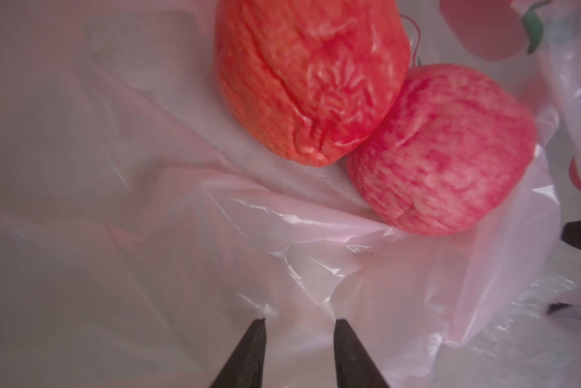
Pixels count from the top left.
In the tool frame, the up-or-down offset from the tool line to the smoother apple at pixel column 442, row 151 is 66 mm up.
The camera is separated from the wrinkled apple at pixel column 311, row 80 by 64 mm.
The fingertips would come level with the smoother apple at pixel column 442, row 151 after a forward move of 20 mm.
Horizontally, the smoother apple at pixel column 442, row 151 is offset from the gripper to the right.
